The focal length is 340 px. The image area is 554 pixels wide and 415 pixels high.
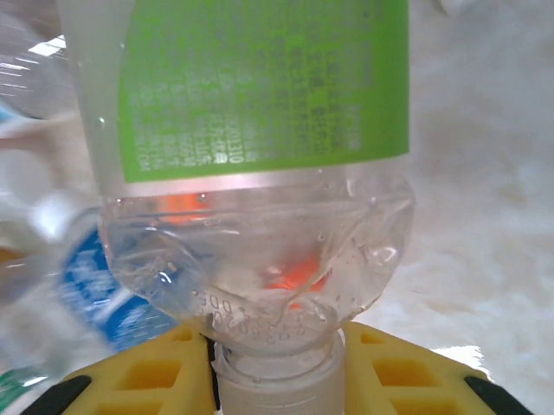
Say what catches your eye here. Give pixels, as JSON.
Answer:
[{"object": "green-labelled bottle", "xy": [260, 130]}]

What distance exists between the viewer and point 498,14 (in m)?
0.16

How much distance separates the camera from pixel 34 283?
0.24 m

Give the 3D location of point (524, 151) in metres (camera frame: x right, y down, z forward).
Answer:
(0.118, -0.029, 0.161)

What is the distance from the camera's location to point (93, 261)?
0.15 m

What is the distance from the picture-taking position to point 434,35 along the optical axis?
0.17 metres

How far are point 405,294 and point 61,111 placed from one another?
0.23 meters

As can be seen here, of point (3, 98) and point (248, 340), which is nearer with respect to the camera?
point (248, 340)

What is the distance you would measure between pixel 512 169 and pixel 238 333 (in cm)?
16.1

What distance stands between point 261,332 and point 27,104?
7.96 inches

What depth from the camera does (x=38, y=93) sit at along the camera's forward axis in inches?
7.43

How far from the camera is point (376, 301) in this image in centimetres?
18.0

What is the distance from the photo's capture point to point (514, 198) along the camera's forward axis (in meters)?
0.16

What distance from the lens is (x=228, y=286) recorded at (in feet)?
0.21

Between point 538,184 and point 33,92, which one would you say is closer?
point 538,184

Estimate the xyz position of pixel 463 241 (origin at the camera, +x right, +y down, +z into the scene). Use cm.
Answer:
(9.3, 1.5, 16.9)

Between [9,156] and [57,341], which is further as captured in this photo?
[57,341]

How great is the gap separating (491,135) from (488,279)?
0.233ft
